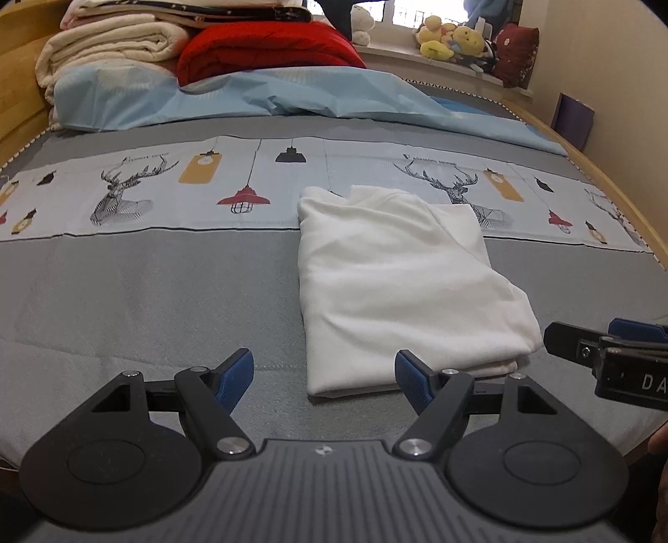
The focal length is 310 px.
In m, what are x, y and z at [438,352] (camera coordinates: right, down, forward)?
(0.101, 0.065, 0.263)

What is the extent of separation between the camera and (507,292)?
12.19 inches

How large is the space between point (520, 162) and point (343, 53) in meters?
0.59

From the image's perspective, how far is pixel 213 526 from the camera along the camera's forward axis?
3.7 centimetres

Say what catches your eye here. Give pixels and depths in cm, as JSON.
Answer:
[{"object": "grey bedspread", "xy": [146, 292], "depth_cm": 32.2}]

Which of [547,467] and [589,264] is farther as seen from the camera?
[589,264]

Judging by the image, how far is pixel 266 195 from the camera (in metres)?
0.47

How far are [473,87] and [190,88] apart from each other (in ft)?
4.20

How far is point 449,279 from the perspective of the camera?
1.024ft

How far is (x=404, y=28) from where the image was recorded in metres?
1.57

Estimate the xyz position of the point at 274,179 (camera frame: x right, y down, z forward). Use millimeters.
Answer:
(-86, -170, 505)

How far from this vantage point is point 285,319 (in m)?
0.32

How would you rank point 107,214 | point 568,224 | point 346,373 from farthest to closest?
point 568,224 → point 107,214 → point 346,373

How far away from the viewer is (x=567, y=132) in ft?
3.34

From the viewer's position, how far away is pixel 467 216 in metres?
0.40

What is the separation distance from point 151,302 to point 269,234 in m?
0.17

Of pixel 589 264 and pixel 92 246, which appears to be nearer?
pixel 92 246

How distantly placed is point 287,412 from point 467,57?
1704 millimetres
